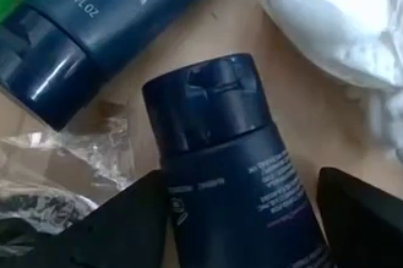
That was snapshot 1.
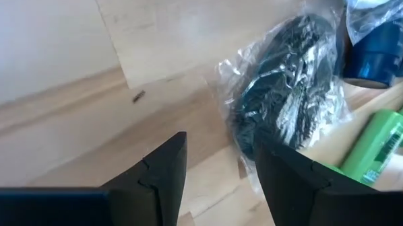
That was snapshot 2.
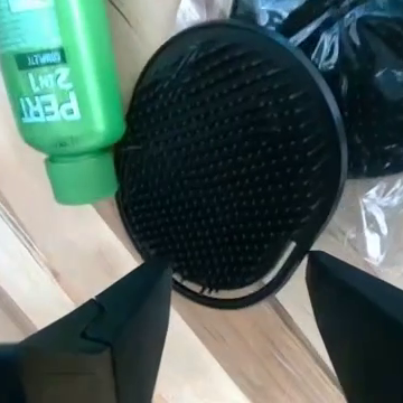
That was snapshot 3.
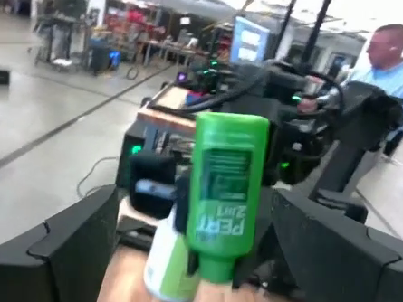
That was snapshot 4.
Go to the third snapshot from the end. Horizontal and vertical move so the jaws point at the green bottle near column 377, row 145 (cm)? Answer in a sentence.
You'd go 14.6 centimeters to the right and 4.2 centimeters down.
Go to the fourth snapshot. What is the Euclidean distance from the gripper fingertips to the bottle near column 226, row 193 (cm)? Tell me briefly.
6.0 centimeters, roughly.
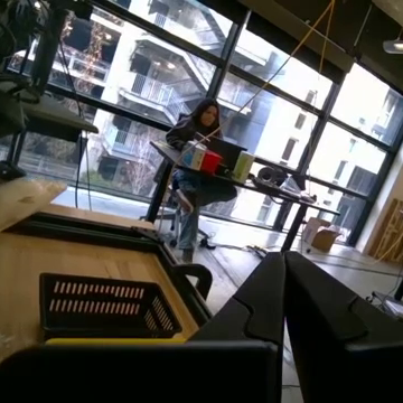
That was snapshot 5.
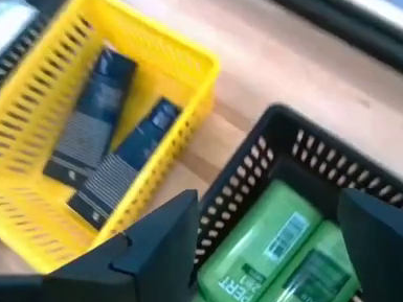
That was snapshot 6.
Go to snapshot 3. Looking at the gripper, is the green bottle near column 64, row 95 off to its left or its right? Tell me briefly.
Left, that's it.
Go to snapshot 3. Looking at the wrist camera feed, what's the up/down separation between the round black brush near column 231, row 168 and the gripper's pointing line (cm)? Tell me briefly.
Approximately 2.8 centimeters up.
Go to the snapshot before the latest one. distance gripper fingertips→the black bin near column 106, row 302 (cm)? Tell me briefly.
Approximately 44.8 centimeters.
